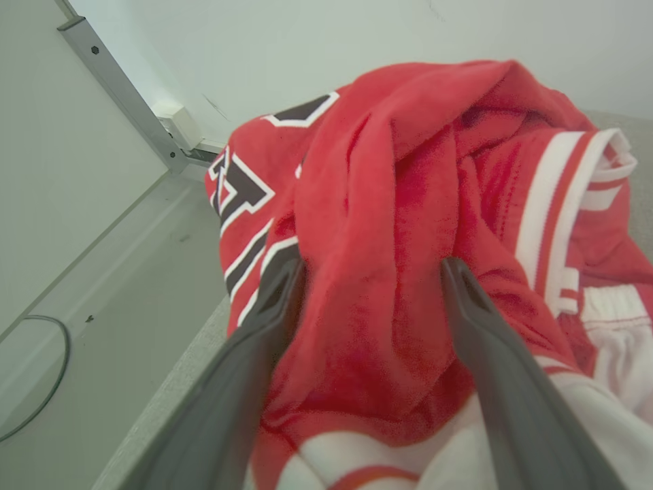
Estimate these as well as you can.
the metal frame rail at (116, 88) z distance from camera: 62.6 centimeters
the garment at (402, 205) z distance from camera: 9.8 centimeters
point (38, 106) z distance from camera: 55.8 centimeters
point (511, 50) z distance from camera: 33.5 centimeters
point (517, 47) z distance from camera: 33.1 centimeters
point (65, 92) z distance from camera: 58.1 centimeters
